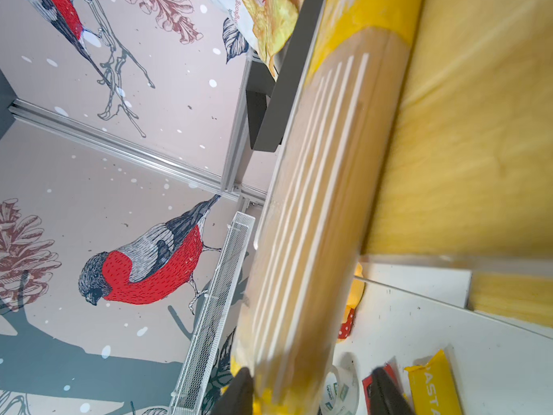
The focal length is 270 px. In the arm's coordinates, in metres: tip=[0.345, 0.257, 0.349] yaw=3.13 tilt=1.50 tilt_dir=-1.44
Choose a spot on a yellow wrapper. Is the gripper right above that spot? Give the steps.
Yellow wrapper: at (432, 384)
Where the gripper would land: (308, 380)
Error right in the picture ≈ -0.205 m (measured in the arm's xy plane; from this camera angle, the point appears right of the landing spot)
Error up in the picture ≈ 0.150 m
Picture right, in the arm's axes = (cos(yaw), sin(yaw)) = (cos(3.13), sin(3.13)) = (-1.000, 0.012)
Picture up, in the arm's axes = (-sin(yaw), cos(yaw)) = (-0.012, -1.000)
Move = error right × picture right + error up × picture up = -0.205 × (-1.000, 0.012) + 0.150 × (-0.012, -1.000) = (0.203, -0.152) m
New position = tip + move = (0.345, 0.257) + (0.203, -0.152) = (0.548, 0.105) m
Length of the move = √(0.203² + (-0.152)²) = 0.254 m
Lined up (within 0.02 m)? 0.254 ≥ 0.02, so no
